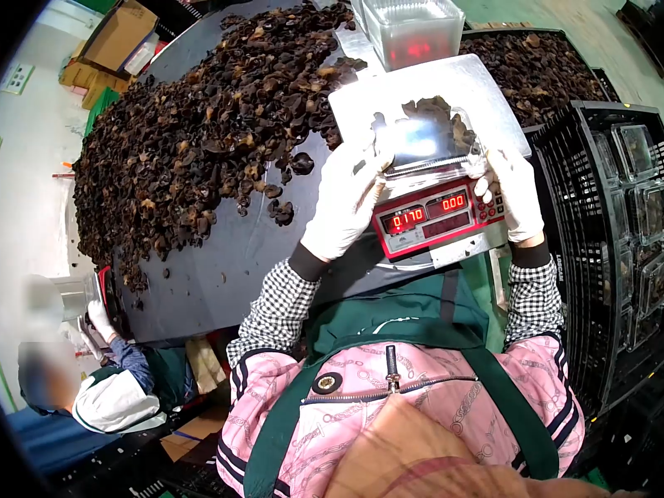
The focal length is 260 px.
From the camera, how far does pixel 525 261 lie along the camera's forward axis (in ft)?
0.907

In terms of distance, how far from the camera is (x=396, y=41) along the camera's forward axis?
0.352 meters

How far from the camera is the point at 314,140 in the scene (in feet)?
1.652

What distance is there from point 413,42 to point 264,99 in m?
0.334

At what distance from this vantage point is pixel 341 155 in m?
0.314

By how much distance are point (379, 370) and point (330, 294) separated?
0.276 m

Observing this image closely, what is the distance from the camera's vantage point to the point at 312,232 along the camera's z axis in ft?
1.157

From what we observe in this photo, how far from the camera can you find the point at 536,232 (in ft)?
0.802

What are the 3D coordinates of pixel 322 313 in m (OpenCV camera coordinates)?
(-0.021, 0.133, 0.517)

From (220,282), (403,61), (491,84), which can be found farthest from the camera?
(220,282)

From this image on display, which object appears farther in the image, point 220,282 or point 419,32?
point 220,282

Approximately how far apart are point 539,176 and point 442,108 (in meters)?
0.311

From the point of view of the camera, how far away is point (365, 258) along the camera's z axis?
479 mm

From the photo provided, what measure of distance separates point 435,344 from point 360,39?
0.650 metres

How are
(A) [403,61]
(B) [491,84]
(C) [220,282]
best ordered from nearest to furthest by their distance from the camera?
(B) [491,84] → (A) [403,61] → (C) [220,282]

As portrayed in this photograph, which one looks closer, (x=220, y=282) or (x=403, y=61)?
(x=403, y=61)

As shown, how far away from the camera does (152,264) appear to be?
669 millimetres

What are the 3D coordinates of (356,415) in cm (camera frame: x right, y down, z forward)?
(1.7, 13.7, 17.7)

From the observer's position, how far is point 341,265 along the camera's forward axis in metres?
0.495

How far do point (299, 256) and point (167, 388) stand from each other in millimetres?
844

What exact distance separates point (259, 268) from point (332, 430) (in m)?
0.429

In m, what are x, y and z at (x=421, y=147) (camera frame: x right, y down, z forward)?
(0.113, -0.132, 0.296)
